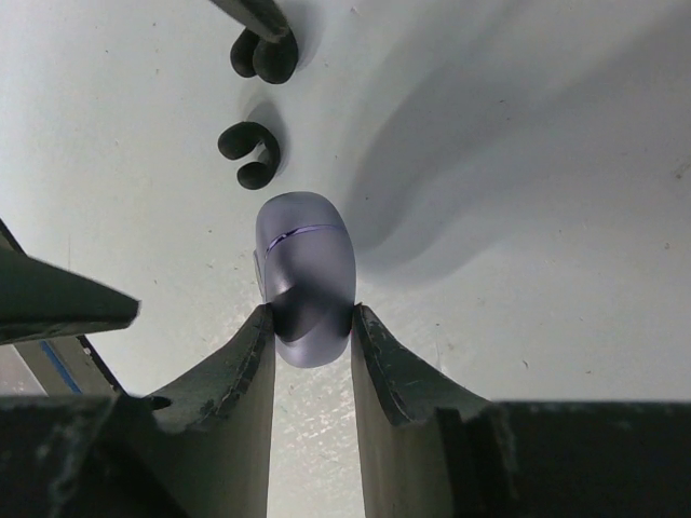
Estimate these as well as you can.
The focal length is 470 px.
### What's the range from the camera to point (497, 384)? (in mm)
About 173mm.

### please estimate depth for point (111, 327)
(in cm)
About 12.6cm.

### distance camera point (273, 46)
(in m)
About 0.157m.

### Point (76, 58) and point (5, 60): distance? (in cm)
About 7.5cm.

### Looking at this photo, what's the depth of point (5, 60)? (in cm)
About 26.5cm.

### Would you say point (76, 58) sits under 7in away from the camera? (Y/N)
N.

